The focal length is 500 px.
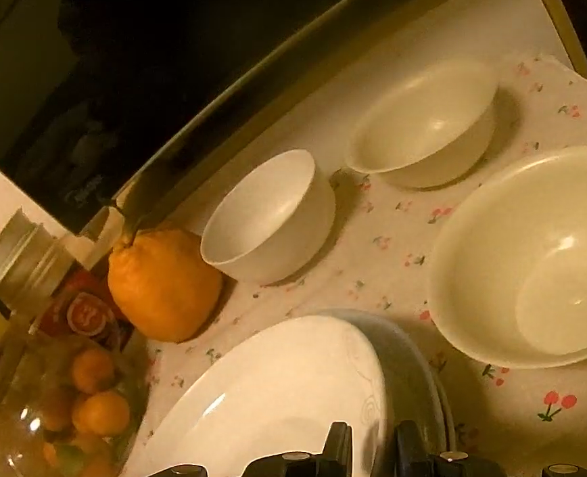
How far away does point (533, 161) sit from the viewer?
208 millimetres

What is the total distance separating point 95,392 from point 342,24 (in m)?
0.345

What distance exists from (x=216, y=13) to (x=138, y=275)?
0.627 ft

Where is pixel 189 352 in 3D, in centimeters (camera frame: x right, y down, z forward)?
(-8.2, 8.6, 38.0)

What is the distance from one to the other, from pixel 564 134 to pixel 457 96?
0.085 m

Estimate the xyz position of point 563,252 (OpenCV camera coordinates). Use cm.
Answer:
(12.3, 0.3, 20.8)

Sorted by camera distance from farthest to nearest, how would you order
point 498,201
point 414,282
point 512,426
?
point 414,282, point 498,201, point 512,426

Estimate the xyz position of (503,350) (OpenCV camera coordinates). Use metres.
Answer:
(0.079, 0.041, 0.177)

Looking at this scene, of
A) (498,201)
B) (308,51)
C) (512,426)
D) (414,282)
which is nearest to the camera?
(512,426)

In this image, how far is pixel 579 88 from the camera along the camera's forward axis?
275 mm

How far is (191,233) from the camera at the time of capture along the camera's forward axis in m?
0.396

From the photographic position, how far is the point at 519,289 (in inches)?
8.45

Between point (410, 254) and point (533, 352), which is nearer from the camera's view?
point (533, 352)

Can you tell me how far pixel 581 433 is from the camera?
15.2cm

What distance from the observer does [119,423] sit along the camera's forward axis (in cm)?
35.0

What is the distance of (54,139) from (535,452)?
36.4 cm

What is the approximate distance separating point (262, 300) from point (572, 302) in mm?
220

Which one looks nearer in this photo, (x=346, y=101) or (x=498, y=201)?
(x=498, y=201)

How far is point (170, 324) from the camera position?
371mm

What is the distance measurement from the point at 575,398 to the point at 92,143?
347 millimetres

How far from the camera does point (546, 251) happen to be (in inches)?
8.32

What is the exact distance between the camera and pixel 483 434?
18.0cm

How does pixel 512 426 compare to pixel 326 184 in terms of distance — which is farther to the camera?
pixel 326 184
